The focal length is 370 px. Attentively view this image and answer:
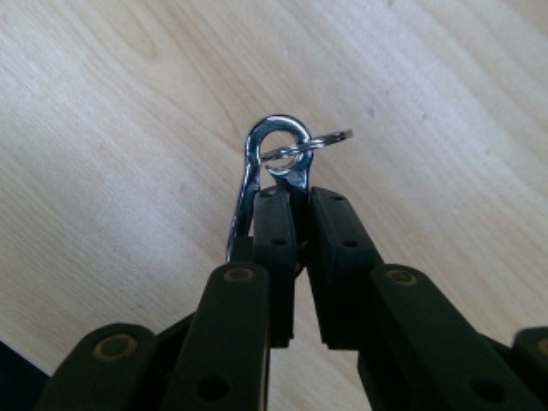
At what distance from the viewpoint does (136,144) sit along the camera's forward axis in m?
0.14

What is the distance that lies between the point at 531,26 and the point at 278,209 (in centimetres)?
13.7

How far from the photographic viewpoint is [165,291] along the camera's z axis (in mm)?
159

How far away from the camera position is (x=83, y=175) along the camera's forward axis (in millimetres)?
146

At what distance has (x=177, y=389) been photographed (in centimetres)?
4.8

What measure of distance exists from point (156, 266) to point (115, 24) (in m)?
0.10

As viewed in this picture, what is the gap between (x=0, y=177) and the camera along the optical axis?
14.3cm

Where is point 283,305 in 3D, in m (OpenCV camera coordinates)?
(0.002, 0.021, 0.078)

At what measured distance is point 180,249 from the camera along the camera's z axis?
0.16 metres

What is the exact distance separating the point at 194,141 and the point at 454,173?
11.0cm

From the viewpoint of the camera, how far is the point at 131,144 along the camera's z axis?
0.14m

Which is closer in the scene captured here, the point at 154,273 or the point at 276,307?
the point at 276,307

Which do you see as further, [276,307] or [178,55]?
[178,55]

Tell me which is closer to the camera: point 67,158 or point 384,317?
point 384,317

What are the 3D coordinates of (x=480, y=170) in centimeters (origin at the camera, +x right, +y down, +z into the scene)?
(8.8, -1.5, 16.1)

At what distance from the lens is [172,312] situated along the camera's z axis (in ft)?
0.53
